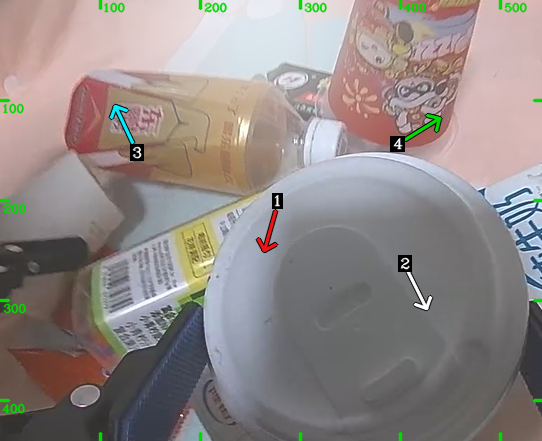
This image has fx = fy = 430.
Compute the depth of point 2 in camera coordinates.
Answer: 3.9 in
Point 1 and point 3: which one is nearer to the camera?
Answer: point 1
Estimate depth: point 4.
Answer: 8.6 in
